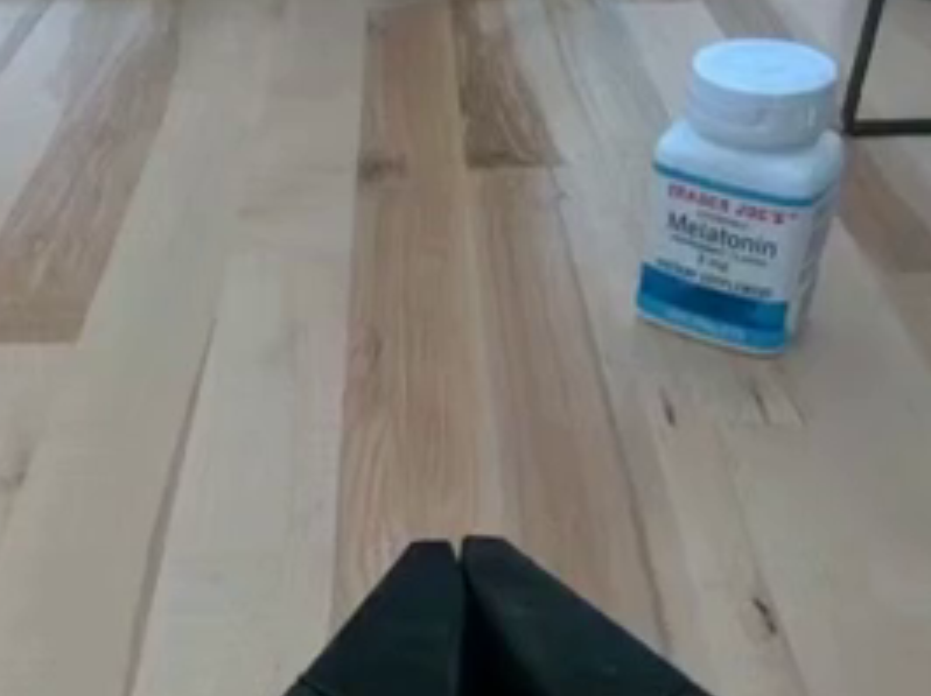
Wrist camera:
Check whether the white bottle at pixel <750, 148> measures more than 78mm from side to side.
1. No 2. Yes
1.
